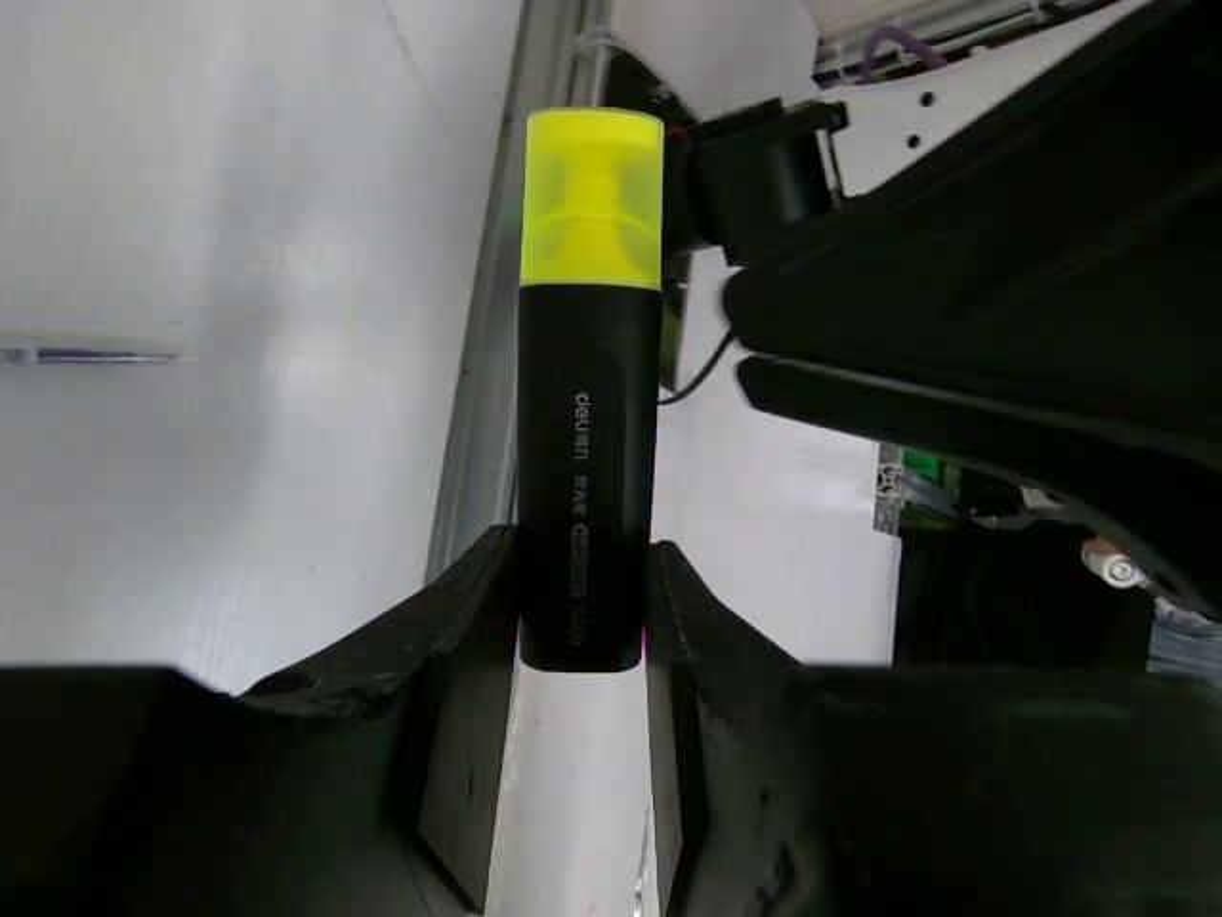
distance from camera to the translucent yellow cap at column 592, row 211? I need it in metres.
0.137
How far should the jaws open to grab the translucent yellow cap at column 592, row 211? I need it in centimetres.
2.5
